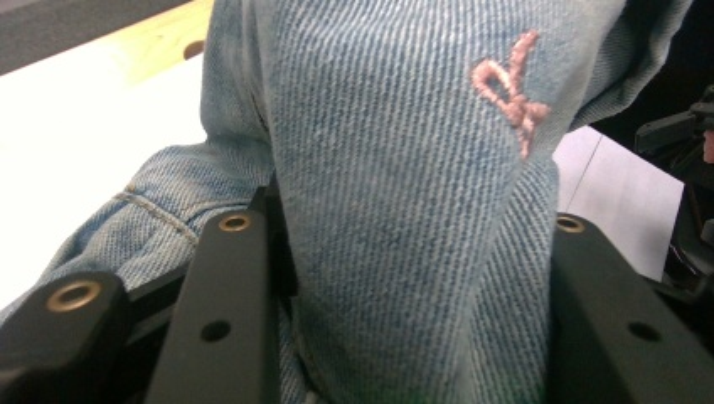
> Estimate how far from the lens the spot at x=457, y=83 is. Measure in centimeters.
5.8
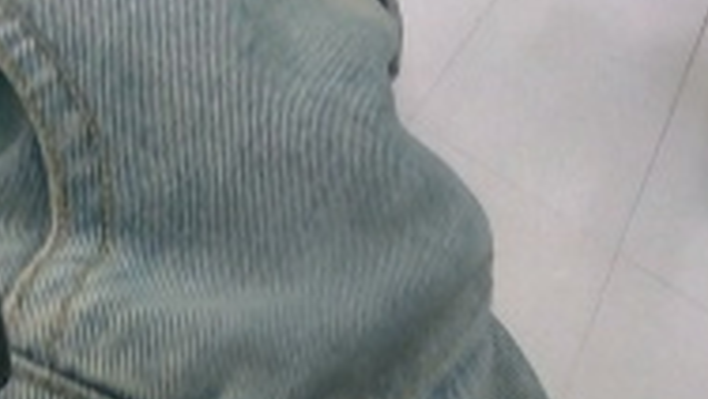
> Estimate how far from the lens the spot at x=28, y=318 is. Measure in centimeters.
12.3
